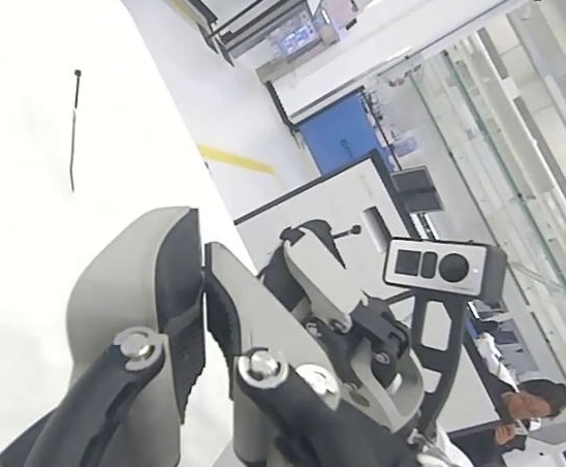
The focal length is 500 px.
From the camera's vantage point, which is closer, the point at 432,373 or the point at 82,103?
the point at 432,373

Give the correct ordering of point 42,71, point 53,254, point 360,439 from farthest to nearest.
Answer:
1. point 42,71
2. point 53,254
3. point 360,439

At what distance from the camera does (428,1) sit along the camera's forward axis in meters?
3.819

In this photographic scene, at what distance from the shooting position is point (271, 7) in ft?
12.243

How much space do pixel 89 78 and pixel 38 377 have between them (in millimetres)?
337

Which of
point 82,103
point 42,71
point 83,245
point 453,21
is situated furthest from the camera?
point 453,21

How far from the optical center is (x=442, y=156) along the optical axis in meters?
5.083

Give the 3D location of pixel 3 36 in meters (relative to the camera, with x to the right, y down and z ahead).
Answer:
(-0.230, -0.164, 0.355)

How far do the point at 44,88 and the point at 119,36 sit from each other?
9.36 inches

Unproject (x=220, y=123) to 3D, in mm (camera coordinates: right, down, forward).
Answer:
(-403, -700, 2960)

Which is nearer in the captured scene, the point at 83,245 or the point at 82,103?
the point at 83,245

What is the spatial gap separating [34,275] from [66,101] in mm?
202

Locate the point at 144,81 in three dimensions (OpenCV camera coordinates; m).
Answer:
(-0.184, -0.202, 0.599)

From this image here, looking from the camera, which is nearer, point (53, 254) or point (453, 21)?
point (53, 254)

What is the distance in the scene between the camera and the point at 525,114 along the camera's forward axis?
4.932m

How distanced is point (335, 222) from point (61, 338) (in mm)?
1000

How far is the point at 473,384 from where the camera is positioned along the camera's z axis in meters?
1.265

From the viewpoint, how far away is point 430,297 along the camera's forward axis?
313 mm

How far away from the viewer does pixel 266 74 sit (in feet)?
15.334

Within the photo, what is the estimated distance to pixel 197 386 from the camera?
1.292 ft

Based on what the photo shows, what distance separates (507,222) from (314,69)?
247.3 centimetres

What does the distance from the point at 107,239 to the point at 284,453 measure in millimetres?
325

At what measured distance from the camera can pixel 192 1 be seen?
3313 mm
